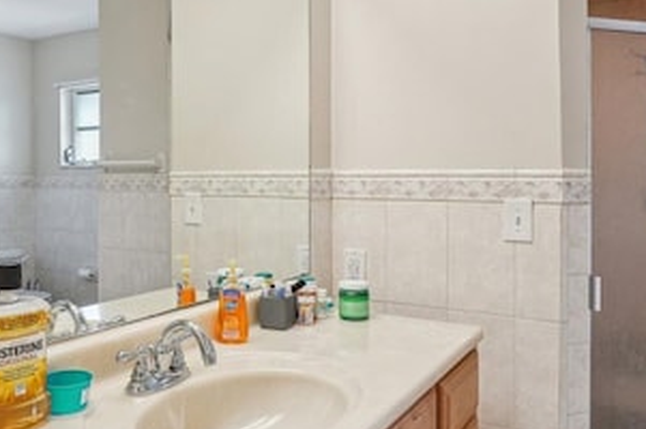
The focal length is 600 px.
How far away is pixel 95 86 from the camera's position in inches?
46.3

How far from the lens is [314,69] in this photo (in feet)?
5.99

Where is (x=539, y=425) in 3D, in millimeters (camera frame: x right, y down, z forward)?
(592, 577, 1725)

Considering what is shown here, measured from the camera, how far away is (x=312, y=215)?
6.04 feet

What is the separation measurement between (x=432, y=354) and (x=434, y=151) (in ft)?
2.16

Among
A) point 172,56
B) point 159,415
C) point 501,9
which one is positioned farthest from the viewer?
point 501,9

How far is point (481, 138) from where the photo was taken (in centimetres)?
170

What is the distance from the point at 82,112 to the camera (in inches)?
44.7

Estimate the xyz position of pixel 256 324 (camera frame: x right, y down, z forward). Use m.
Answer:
(-0.18, 0.28, 1.56)

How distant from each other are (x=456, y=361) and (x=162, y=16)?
1047 millimetres

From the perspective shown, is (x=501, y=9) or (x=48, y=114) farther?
(x=501, y=9)

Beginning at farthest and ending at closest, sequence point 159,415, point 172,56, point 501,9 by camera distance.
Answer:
1. point 501,9
2. point 172,56
3. point 159,415

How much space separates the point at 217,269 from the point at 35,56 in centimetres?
71

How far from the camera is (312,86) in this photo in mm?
1817

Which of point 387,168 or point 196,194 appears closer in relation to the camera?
point 196,194

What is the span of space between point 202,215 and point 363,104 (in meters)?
0.66

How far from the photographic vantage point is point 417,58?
1.77m

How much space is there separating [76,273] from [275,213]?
68 cm

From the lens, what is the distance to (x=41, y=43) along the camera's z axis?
1079mm

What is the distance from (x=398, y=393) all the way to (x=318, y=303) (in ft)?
1.75

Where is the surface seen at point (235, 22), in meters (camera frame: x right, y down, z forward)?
(-0.24, -0.53, 1.59)

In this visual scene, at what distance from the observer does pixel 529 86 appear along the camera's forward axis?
1.63m
